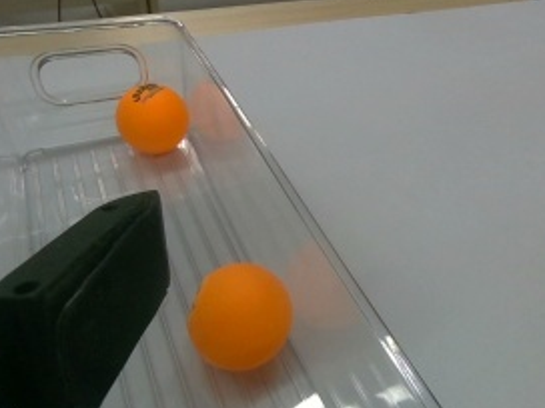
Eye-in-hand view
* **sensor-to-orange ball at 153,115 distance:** 23.5 centimetres
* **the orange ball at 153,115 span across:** 3.8 centimetres
